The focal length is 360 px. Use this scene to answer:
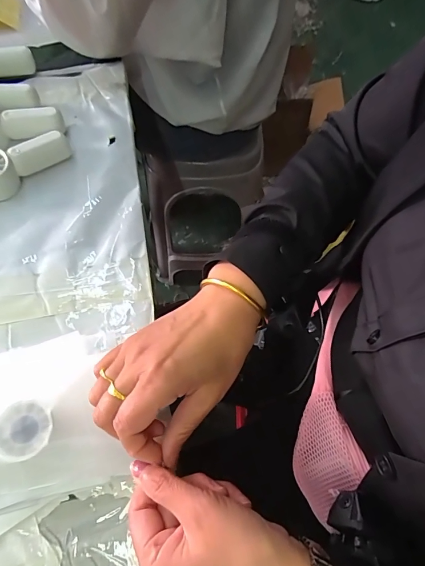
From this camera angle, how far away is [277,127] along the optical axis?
45.78 inches

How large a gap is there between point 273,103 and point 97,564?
0.741m

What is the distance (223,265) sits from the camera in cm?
28.6

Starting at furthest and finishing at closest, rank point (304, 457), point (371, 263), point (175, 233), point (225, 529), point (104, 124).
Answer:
point (175, 233)
point (104, 124)
point (304, 457)
point (371, 263)
point (225, 529)

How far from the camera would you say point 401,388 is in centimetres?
19.5

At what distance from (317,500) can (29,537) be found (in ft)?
0.831

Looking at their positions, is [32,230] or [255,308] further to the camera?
[32,230]

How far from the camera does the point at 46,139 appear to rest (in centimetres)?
41.8

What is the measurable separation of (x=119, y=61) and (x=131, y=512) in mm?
557

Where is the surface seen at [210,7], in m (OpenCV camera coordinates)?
(-0.002, -0.361, 0.530)

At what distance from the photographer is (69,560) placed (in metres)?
0.242

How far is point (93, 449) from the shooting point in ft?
0.837

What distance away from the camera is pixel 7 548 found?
0.245 m

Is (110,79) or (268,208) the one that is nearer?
(268,208)

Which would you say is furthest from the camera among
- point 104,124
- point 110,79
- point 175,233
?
point 175,233

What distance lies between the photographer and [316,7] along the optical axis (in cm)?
191.7

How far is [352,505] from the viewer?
25.1 cm

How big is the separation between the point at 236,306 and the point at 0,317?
0.761 ft

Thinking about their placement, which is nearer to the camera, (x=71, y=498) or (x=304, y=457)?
(x=71, y=498)

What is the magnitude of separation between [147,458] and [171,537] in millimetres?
54

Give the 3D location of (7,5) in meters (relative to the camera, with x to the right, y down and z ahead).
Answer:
(-0.297, -0.394, 0.579)

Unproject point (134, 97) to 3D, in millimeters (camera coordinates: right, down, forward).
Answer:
(-137, -320, 684)

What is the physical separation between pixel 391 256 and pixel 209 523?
198 millimetres
